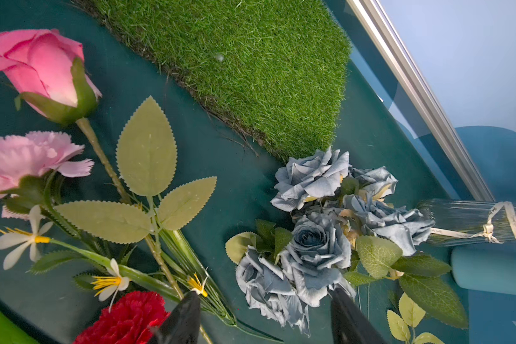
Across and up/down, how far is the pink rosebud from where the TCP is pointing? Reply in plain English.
Just 14.1 cm left and 8.1 cm up.
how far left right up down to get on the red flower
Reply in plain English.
9.4 cm left and 6.1 cm down, roughly.
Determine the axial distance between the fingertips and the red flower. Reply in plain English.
About 2.2 cm along the axis.
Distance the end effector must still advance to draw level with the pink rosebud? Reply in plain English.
About 8.4 cm, forward only.
